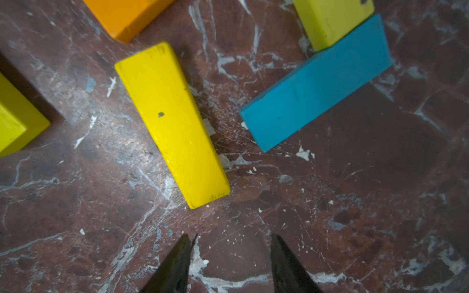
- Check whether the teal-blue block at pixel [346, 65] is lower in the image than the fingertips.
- No.
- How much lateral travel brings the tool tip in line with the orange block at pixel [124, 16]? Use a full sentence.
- Measured left/right from the fingertips, the orange block at pixel [124, 16] sits 5.0cm left.
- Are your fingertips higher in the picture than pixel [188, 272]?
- Yes.
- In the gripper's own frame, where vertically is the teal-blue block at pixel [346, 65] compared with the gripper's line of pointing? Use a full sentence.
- Seen from the wrist camera, the teal-blue block at pixel [346, 65] sits off the gripper axis vertically, at 8.5cm up.
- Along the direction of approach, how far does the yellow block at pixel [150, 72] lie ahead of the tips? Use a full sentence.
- The along-axis distance from the fingertips to the yellow block at pixel [150, 72] works out to 3.0cm.
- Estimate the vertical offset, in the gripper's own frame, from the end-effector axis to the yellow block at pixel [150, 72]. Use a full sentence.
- From the hand camera's perspective, the yellow block at pixel [150, 72] is offset from the gripper centerline by 8.2cm up.
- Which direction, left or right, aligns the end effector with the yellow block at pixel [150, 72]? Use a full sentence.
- The side of the gripper that the yellow block at pixel [150, 72] is on is the left.
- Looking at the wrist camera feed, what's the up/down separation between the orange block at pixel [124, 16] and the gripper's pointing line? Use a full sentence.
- In the end effector's frame, the orange block at pixel [124, 16]'s up/down displacement from the approach line is 10.5cm up.
